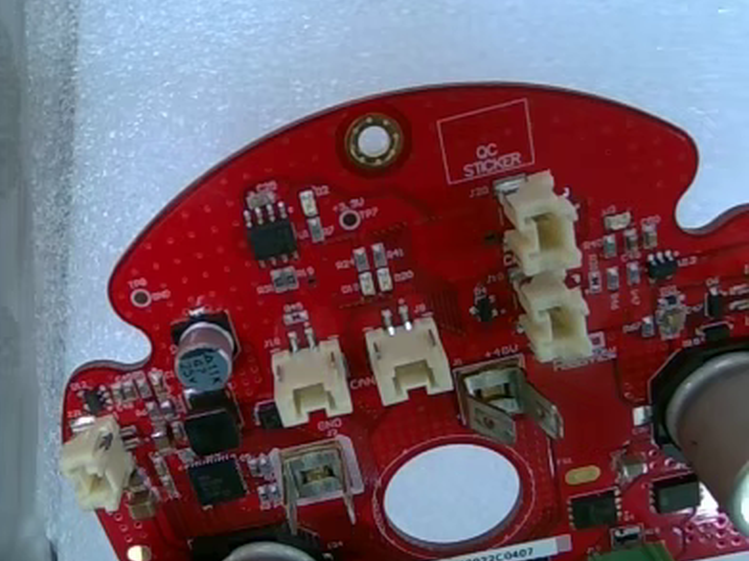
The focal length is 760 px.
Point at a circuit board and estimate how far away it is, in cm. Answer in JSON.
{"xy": [403, 299], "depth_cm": 10.9}
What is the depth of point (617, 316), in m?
0.112
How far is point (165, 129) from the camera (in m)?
0.119
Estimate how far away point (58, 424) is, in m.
0.134
